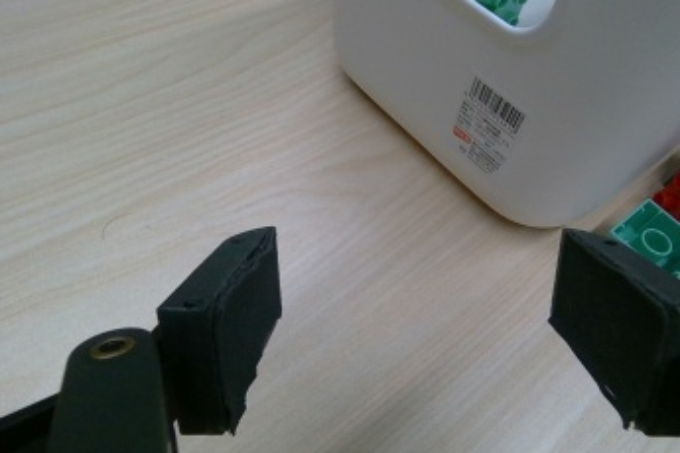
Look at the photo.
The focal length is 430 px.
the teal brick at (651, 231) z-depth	18 cm
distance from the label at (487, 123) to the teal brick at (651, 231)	9 cm
